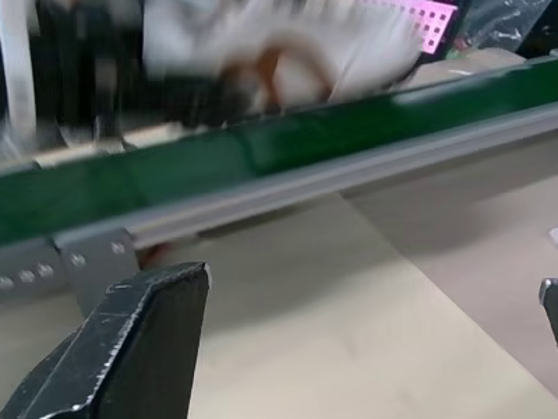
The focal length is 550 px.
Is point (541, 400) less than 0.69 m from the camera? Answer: Yes.
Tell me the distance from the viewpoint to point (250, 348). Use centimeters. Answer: 33.0 cm.
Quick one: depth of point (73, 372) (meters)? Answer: 0.063 m.
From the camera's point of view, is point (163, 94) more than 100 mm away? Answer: Yes.
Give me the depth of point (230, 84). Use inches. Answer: 13.3 in.
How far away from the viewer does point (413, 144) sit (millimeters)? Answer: 397 mm.
